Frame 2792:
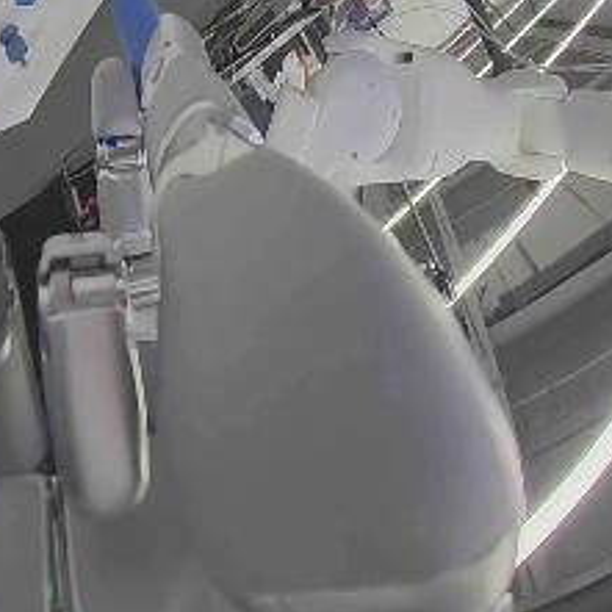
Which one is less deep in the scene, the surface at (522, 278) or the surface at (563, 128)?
The surface at (563, 128).

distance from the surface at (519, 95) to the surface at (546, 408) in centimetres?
301.2 cm.

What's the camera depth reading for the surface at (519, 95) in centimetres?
39.2 cm.

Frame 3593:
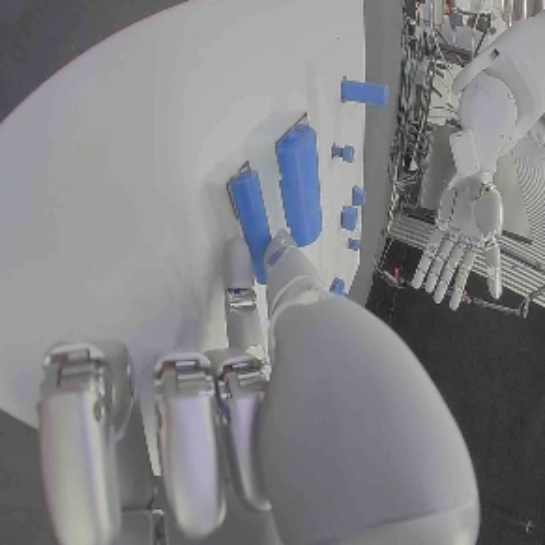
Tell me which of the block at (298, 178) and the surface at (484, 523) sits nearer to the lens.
The block at (298, 178).

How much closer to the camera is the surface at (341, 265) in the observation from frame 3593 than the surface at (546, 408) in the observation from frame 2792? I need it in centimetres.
236.8 cm.

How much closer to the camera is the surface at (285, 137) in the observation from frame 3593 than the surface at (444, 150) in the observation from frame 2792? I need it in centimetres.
21.0 cm.

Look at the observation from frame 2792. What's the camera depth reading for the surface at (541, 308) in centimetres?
307.0 cm.

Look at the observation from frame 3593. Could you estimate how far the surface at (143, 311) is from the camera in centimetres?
10.4 cm.

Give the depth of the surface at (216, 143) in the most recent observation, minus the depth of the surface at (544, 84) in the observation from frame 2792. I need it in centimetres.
-26.9 cm.

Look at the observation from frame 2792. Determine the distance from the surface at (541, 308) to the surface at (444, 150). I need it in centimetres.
336.7 cm.

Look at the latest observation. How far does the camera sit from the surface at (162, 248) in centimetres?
10.7 cm.

